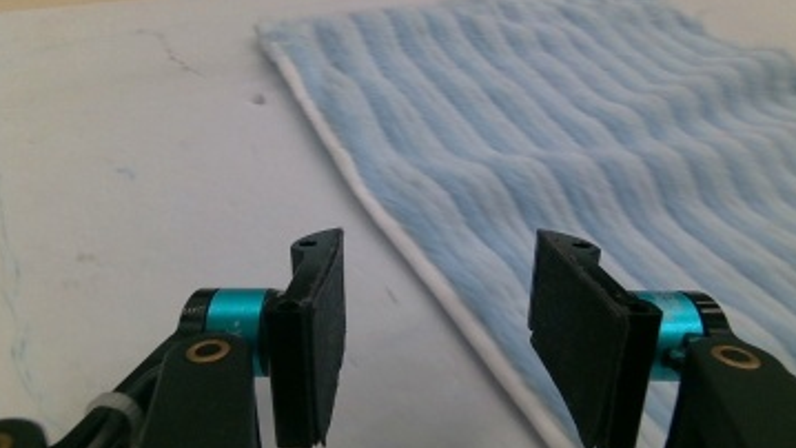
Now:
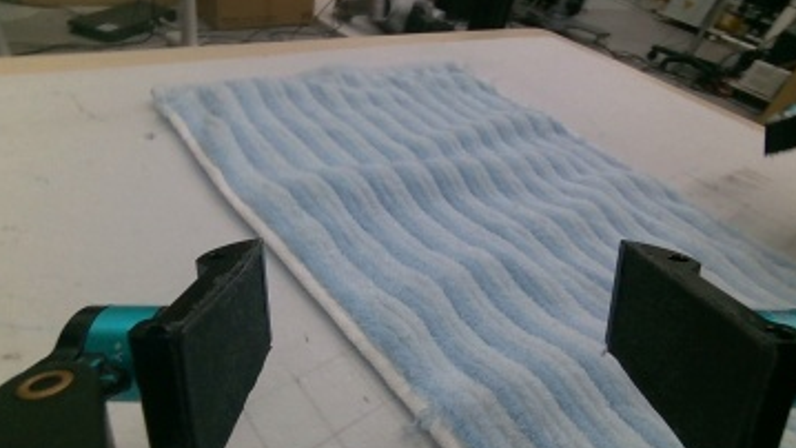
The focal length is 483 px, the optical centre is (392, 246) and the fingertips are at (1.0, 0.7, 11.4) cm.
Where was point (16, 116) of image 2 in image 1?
[92, 66]
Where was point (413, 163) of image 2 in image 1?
[616, 149]
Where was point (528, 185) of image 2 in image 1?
[782, 190]
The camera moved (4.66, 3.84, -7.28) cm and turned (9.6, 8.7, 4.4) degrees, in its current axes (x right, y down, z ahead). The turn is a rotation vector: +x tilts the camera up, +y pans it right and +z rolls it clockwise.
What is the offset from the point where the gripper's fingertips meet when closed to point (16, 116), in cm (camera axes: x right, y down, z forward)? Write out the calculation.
Match in image 1: (92, 66)
Lens distortion: small
Corrected for the turn = (92, 66) rotated by (-9.6, -8.7, -4.4) degrees = (-15, 166)
Shift in y = 166 - 116 = 50 px
Pixels from centre = 166 - 246 = -80 px
Depth = (focal length * move down - pixels from centre * move ahead) / shift = (483 * 3.84 - (-80) * (-7.28)) / 50 = (1854.72 - 582.4) / 50 = 1272.32 / 50 = 25.4 cm
Right of the camera ≈ -20.0 cm
Down from the camera ≈ -6.9 cm
Offset = (right, down, depth) - fingertips = (-20.0, -6.9, 25.4) - (1.0, 0.7, 11.4) = (-21.0, -7.6, 14.0) cm
Between the fingers? no
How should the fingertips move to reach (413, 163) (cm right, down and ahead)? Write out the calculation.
Match in image 1: (616, 149)
Lens distortion: small
Corrected for the turn = (616, 149) rotated by (-9.6, -8.7, -4.4) degrees = (524, 221)
Shift in x = 524 - 413 = 111 px
Pixels from centre = 524 - 392 = 132 px
Depth = (focal length * move right - pixels from centre * move ahead) / shift = (483 * 4.66 - 132 * (-7.28)) / 111 = (2250.78 - (-960.96)) / 111 = 3211.74 / 111 = 28.9 cm
Right of the camera = (x - centre x) * depth / focal length = (413 - 392) * 28.9 / 483 = 1.3 cm
Down from the camera = (y - centre y) * depth / focal length = (163 - 246) * 28.9 / 483 = -5.0 cm
Offset = (right, down, depth) - fingertips = (1.3, -5.0, 28.9) - (1.0, 0.7, 11.4) = (0.3, -5.7, 17.5) cm
Between the fingers? no
